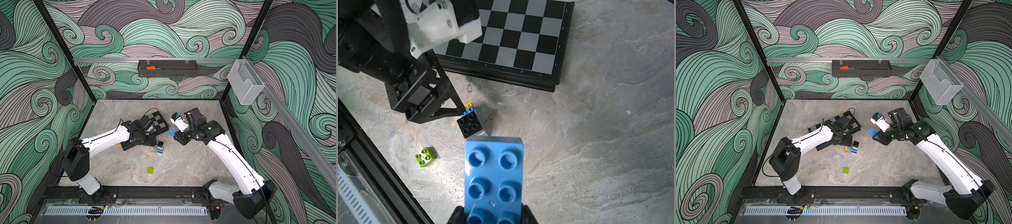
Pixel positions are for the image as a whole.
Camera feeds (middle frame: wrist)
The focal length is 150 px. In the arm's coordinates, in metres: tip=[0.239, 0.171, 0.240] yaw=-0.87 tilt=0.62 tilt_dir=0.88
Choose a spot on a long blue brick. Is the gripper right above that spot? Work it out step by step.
Long blue brick: pixel (493, 181)
Where the gripper would land: (490, 213)
Error right in the picture: about 0.003 m
Error up in the picture: about 0.022 m
Picture right, in the arm's axes = (cos(yaw), sin(yaw)) = (cos(-0.87), sin(-0.87)) = (0.645, -0.764)
Picture up, in the arm's axes = (-sin(yaw), cos(yaw)) = (0.764, 0.645)
Move = error right * picture right + error up * picture up = 0.003 * (0.645, -0.764) + 0.022 * (0.764, 0.645) = (0.019, 0.012) m
New position = tip + move = (0.239, 0.171) + (0.019, 0.012) = (0.258, 0.183) m
Distance to move = sqrt(0.019^2 + 0.012^2) = 0.022 m
Lined up (within 0.02 m)? 0.022 >= 0.02, so no
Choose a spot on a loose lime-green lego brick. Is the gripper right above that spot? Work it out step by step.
Loose lime-green lego brick: pixel (425, 156)
Where the gripper would land: (490, 213)
Error right in the picture: about -0.174 m
Error up in the picture: about 0.023 m
Picture right, in the arm's axes = (cos(yaw), sin(yaw)) = (cos(-0.87), sin(-0.87)) = (0.645, -0.764)
Picture up, in the arm's axes = (-sin(yaw), cos(yaw)) = (0.764, 0.645)
Move = error right * picture right + error up * picture up = -0.174 * (0.645, -0.764) + 0.023 * (0.764, 0.645) = (-0.095, 0.148) m
New position = tip + move = (0.239, 0.171) + (-0.095, 0.148) = (0.144, 0.319) m
Distance to move = sqrt((-0.095)^2 + 0.148^2) = 0.176 m
Lined up (within 0.02 m)? 0.176 >= 0.02, so no
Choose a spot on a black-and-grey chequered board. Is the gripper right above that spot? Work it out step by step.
Black-and-grey chequered board: pixel (522, 37)
Where the gripper would land: (490, 213)
Error right in the picture: about 0.040 m
Error up in the picture: about 0.260 m
Picture right, in the arm's axes = (cos(yaw), sin(yaw)) = (cos(-0.87), sin(-0.87)) = (0.645, -0.764)
Picture up, in the arm's axes = (-sin(yaw), cos(yaw)) = (0.764, 0.645)
Move = error right * picture right + error up * picture up = 0.040 * (0.645, -0.764) + 0.260 * (0.764, 0.645) = (0.224, 0.137) m
New position = tip + move = (0.239, 0.171) + (0.224, 0.137) = (0.463, 0.308) m
Distance to move = sqrt(0.224^2 + 0.137^2) = 0.263 m
Lined up (within 0.02 m)? 0.263 >= 0.02, so no
